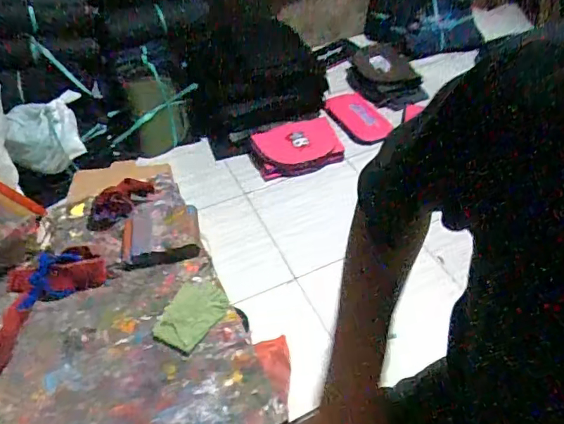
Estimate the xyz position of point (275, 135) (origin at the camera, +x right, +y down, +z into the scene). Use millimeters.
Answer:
(-24, -276, 1737)

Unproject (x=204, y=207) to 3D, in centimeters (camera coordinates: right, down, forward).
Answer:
(-25.2, -1.5, 157.1)

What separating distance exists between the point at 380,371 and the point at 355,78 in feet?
5.578

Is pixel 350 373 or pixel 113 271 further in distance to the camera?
pixel 113 271

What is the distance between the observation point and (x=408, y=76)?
6.913 feet

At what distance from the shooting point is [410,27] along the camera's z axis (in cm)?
217.2

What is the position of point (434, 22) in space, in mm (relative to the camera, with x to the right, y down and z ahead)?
(722, -896, 2275)

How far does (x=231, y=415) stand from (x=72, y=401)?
167mm

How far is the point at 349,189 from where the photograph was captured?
169.4cm

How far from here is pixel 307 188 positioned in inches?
66.64

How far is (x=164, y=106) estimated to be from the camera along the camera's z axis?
1.789 metres

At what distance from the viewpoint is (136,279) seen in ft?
1.981

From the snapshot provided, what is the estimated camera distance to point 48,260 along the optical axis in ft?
1.904

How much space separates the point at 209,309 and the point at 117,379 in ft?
0.400

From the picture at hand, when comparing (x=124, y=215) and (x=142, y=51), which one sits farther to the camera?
(x=142, y=51)

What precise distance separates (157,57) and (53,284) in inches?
46.75

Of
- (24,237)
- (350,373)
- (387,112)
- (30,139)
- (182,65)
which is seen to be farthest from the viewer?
(387,112)

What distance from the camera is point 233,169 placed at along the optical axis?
5.710 ft

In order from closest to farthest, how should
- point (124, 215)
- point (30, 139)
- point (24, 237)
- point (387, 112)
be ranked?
point (24, 237) < point (124, 215) < point (30, 139) < point (387, 112)

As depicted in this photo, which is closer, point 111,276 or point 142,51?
point 111,276

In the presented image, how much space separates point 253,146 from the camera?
1.737 m

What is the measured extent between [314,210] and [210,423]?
3.911ft

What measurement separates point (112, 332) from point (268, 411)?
0.204 metres
